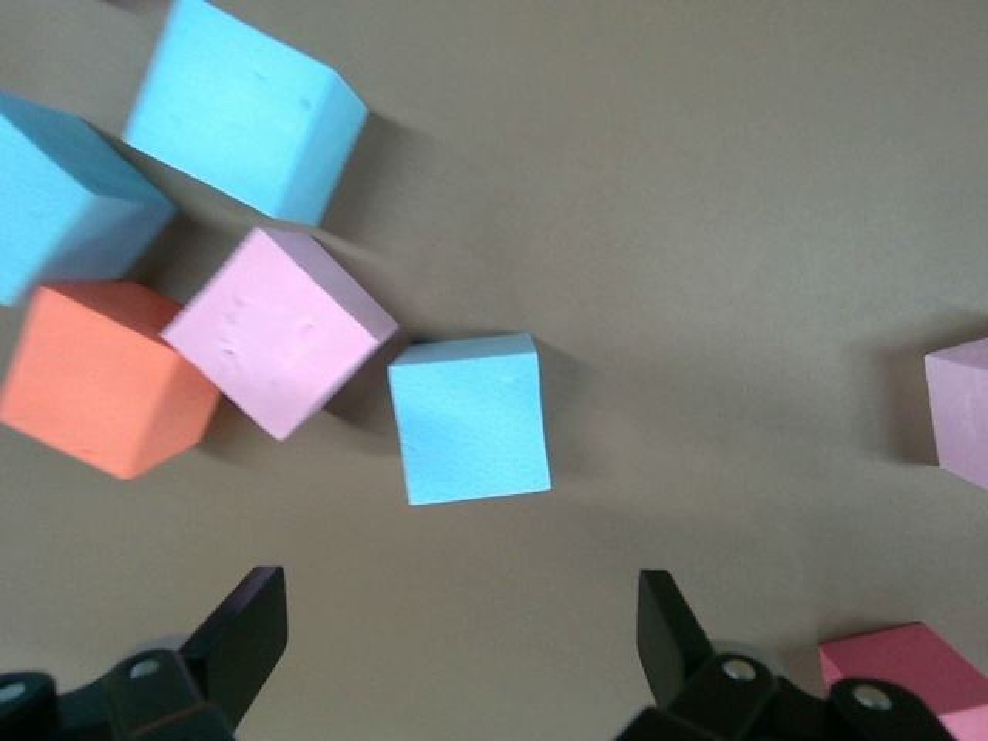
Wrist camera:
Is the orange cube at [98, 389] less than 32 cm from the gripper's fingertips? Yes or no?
yes
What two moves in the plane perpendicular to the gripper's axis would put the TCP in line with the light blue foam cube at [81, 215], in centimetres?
left: 15.3 cm / up: 11.9 cm
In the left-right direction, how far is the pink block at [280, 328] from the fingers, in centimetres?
left: 7.7 cm
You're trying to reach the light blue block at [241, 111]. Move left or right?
left
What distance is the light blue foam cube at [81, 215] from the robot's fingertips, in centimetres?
20.8 cm
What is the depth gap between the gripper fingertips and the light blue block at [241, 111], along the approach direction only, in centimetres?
7.0 cm
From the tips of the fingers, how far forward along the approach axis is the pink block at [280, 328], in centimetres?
8.0 cm
